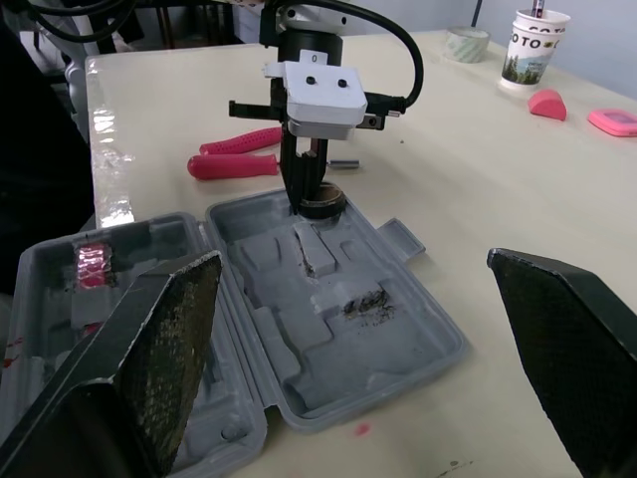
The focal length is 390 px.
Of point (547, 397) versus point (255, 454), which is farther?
point (255, 454)

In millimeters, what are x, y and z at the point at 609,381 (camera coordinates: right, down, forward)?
(46, 23, 61)

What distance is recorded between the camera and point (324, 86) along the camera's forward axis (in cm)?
22.2

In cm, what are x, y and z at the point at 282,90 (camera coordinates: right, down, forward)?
(-2.5, -10.1, 26.6)

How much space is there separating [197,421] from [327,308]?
10.1 centimetres

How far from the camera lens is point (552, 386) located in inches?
2.97

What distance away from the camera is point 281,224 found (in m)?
0.329

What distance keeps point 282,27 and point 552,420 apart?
25.7 cm

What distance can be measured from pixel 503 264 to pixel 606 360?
3.5 centimetres

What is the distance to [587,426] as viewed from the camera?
2.60 inches

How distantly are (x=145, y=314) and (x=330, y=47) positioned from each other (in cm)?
24.5

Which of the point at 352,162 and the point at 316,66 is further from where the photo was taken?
the point at 352,162

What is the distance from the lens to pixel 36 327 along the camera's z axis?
0.240m

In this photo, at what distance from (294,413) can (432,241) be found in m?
0.187

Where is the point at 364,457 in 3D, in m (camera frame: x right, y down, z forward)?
(0.024, 0.113, 0.199)

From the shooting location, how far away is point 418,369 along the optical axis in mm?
224

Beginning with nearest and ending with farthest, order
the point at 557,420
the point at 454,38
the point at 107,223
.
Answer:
1. the point at 557,420
2. the point at 107,223
3. the point at 454,38

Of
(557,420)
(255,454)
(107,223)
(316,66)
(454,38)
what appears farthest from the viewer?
(454,38)

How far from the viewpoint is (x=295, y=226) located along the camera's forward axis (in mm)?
314

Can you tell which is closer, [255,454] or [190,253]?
[255,454]

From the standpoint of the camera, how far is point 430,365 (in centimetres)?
22.6

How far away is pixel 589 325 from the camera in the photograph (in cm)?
6.5

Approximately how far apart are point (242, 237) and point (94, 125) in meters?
0.294
